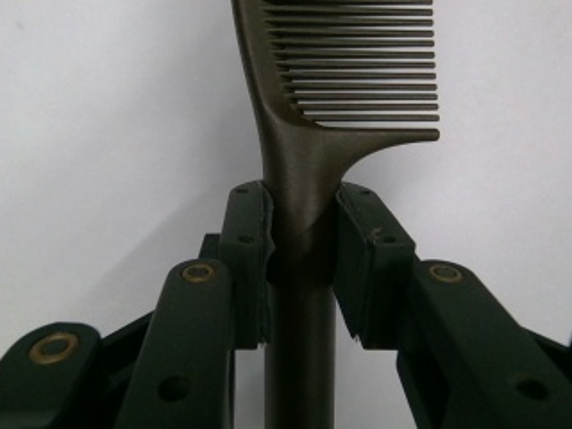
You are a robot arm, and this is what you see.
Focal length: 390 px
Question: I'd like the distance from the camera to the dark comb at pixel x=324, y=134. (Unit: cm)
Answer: Roughly 9.0 centimeters.

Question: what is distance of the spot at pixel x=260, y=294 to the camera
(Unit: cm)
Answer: It's roughly 7.7 centimeters from the lens.

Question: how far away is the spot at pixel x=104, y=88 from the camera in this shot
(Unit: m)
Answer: Roughly 0.138 meters from the viewpoint.

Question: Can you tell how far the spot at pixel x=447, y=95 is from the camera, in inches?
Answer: 6.0 inches or so.

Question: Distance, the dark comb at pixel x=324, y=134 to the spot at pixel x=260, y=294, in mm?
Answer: It's about 39 millimeters.

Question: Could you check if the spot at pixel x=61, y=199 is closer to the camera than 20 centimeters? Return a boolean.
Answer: True

